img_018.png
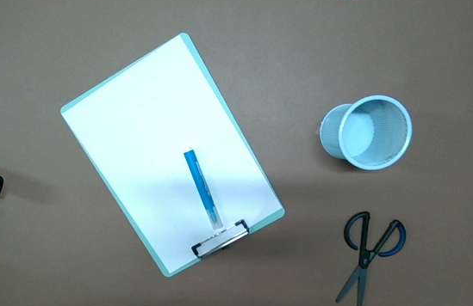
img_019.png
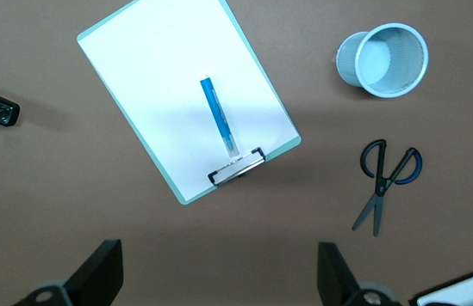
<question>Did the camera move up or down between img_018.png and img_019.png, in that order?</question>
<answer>down</answer>
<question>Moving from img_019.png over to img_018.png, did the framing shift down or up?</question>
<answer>up</answer>
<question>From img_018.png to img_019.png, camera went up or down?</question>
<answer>down</answer>
